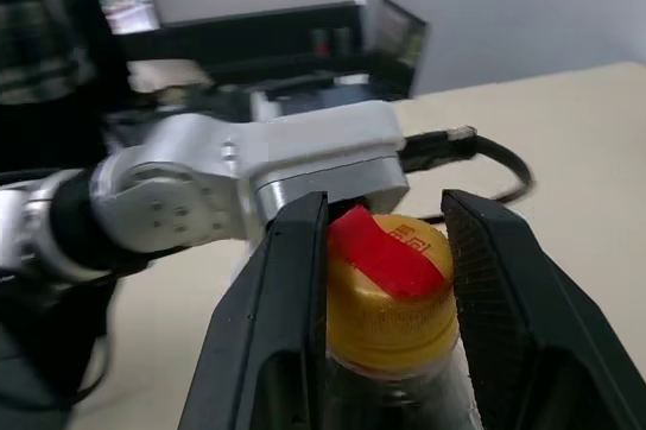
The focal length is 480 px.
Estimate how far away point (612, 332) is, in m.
0.063
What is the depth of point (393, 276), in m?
0.088
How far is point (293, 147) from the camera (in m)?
0.148
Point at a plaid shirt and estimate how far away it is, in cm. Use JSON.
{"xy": [24, 54], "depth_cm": 86.1}
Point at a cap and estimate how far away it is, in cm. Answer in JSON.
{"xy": [393, 333], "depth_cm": 8.8}
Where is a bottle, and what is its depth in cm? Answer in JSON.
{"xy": [411, 366], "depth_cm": 9.0}
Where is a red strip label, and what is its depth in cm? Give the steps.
Pixel: (396, 267)
Edge pixels: (336, 221), (429, 293)
Apparent span = sqrt((429 - 336)^2 + (293 - 221)^2) = 118 px
Physical span: about 2.4 cm
Distance = focal length * physical span / apparent span = 480 * 2.4 / 118 = 9.8 cm
